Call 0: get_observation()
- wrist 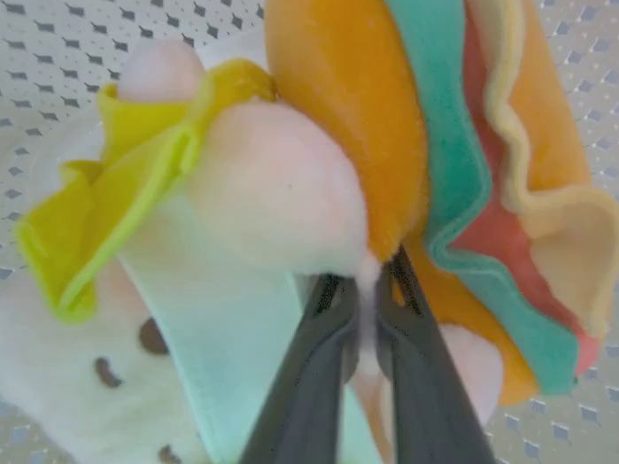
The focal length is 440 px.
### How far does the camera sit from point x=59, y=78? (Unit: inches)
8.0 in

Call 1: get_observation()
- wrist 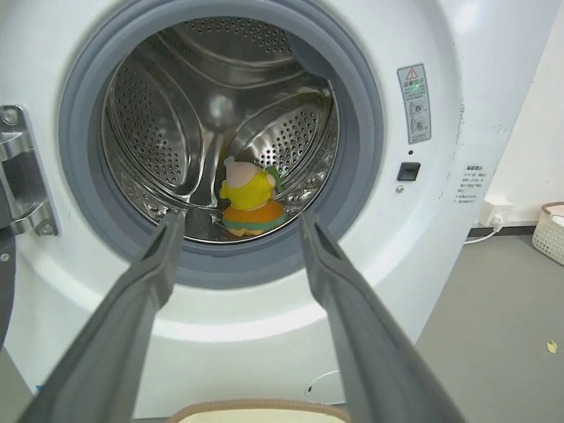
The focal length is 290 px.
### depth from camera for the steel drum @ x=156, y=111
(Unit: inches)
23.6 in

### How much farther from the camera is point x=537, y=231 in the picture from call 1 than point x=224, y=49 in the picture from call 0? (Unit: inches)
35.6 in

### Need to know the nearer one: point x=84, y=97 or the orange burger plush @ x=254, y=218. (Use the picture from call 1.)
point x=84, y=97

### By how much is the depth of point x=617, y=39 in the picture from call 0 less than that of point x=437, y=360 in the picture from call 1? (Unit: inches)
21.7 in

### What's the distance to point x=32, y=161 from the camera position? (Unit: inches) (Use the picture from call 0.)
9.2 in

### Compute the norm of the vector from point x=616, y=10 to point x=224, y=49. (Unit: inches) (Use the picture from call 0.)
6.9 in

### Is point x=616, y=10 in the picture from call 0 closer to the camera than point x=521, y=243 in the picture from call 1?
yes

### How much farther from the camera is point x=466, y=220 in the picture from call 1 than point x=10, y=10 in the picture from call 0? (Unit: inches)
8.5 in

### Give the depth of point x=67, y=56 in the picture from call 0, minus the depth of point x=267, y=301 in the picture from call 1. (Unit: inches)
-8.4 in

